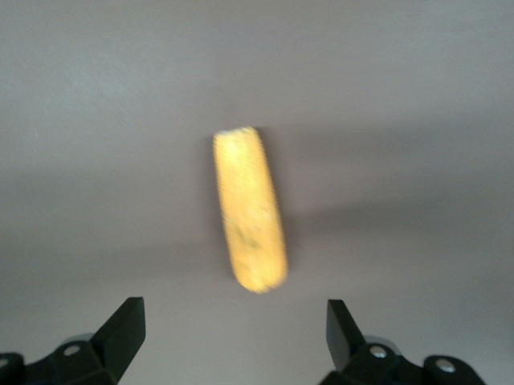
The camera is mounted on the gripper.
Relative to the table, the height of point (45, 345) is 0.0 centimetres.
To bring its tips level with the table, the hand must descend 15.5 centimetres.
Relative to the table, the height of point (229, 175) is 4.2 centimetres.
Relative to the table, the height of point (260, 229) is 4.5 centimetres.
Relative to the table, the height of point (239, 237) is 4.3 centimetres.
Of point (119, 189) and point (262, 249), point (262, 249) is higher.
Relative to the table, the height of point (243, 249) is 4.3 centimetres.
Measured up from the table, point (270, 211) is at 4.0 centimetres.
